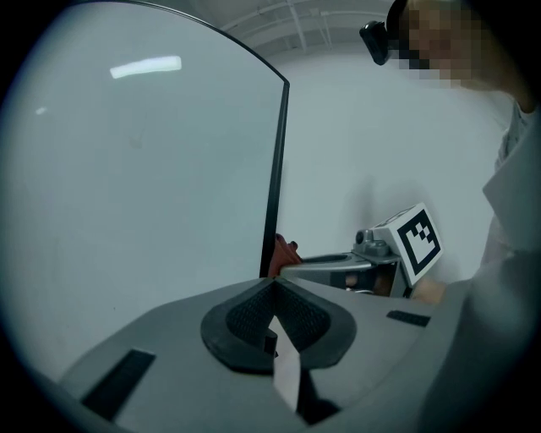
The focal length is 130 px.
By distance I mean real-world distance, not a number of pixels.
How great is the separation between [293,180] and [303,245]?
22.0 cm

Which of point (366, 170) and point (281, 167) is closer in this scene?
point (281, 167)

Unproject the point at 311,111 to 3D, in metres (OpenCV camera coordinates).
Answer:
(0.182, -0.478, 0.475)

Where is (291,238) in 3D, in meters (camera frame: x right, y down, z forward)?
(0.060, 0.073, 0.386)

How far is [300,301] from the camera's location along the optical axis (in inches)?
2.87

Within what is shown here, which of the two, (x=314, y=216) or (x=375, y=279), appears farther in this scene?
(x=314, y=216)

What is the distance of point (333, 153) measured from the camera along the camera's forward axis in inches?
15.43

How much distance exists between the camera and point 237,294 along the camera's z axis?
0.249ft

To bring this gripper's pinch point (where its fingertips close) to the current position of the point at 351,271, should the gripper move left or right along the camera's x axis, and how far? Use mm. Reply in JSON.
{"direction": "right", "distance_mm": 76}

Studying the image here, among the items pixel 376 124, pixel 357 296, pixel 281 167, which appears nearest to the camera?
pixel 357 296

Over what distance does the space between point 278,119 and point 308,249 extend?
332 mm

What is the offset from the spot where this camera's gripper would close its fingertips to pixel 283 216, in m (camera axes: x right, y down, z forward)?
(0.031, -0.051, 0.303)

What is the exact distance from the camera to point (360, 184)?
0.336m

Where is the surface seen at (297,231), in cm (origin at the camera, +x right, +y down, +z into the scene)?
(8.0, 4.9, 38.3)

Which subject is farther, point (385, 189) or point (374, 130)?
point (374, 130)

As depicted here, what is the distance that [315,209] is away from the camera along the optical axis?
37.7 centimetres

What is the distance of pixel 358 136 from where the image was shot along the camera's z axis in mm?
366

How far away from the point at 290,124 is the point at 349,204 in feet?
1.416

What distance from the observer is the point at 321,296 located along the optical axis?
71mm

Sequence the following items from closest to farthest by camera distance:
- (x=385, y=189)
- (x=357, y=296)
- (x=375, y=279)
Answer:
(x=357, y=296) < (x=375, y=279) < (x=385, y=189)

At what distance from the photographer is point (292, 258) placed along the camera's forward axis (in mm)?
156

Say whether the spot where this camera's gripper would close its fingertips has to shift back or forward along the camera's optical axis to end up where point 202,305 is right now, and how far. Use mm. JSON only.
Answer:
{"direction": "back", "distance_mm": 51}

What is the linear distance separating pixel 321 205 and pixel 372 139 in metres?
0.317

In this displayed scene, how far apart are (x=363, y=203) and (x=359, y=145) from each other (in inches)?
8.43

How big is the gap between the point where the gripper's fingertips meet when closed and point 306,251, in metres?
0.272

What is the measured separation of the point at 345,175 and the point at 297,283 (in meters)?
0.386

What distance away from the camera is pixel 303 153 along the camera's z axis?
439 millimetres
